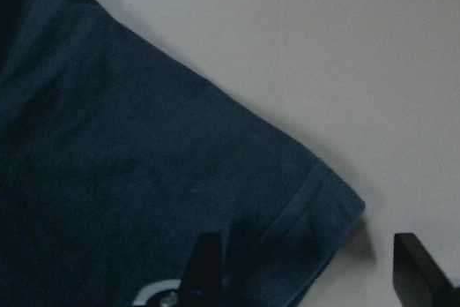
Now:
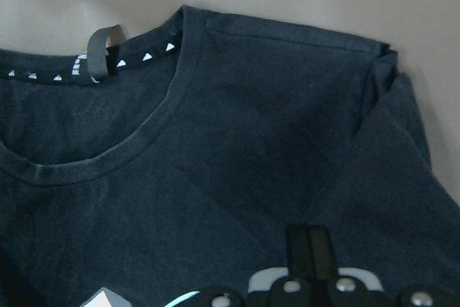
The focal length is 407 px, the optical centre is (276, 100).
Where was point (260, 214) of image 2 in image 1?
out of view
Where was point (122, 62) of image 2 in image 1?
out of view
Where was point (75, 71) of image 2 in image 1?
out of view
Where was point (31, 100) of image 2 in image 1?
out of view
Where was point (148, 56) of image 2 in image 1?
out of view
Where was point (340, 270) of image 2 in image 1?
on the gripper
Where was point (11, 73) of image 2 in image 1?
out of view
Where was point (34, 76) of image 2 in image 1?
out of view
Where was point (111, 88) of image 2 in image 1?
out of view
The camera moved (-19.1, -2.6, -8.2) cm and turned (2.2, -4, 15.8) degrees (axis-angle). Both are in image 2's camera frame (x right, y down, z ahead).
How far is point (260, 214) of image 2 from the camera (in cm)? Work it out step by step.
Same point in image 1: out of view, so can't triangulate
Estimated depth ≈ 28.2 cm
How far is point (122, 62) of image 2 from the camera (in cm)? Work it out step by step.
Same point in image 1: out of view, so can't triangulate
Estimated depth ≈ 33.2 cm
